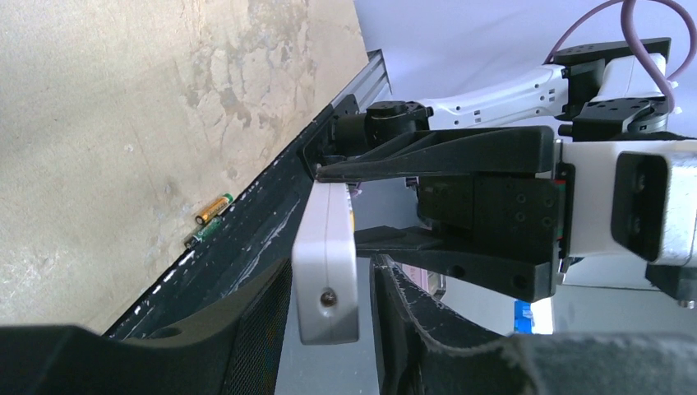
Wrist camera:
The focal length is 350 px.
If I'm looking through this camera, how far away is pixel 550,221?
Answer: 173 millimetres
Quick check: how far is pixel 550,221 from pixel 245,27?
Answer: 367 millimetres
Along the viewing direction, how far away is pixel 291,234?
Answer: 443 millimetres
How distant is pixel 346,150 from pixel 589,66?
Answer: 333 millimetres
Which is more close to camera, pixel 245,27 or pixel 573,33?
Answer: Pixel 245,27
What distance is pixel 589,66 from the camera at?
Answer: 441 millimetres
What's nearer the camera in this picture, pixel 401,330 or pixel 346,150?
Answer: Pixel 401,330
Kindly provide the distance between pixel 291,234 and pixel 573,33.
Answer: 582 millimetres
